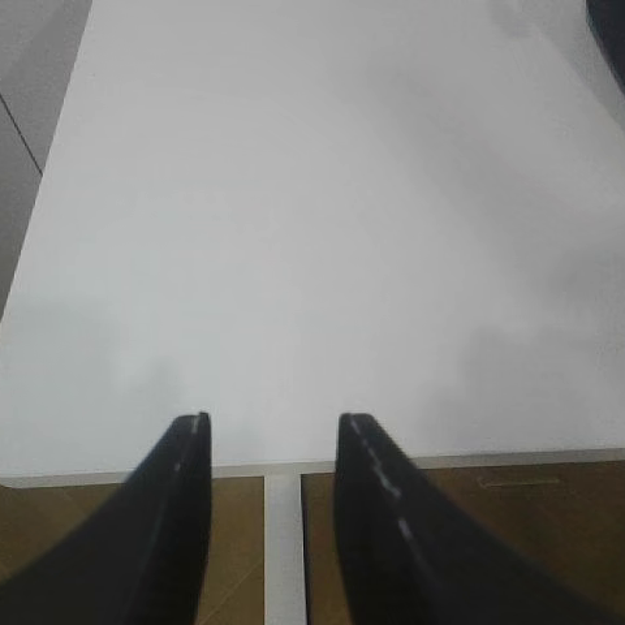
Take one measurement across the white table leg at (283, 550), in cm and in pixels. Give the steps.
Physical size ≈ 5.1 cm
Edge pixels: (264, 550), (302, 550)
Apparent size = 302 - 264 = 38 px
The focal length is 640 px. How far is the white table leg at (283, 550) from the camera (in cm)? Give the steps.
Distance from the camera = focal length × physical size / apparent size = 640 × 5.1 / 38 = 85.9 cm
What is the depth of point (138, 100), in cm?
53.5
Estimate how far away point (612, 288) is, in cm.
37.6
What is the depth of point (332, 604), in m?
0.844
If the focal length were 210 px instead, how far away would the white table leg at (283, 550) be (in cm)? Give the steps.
Distance from the camera = focal length × physical size / apparent size = 210 × 5.1 / 38 = 28.2 cm
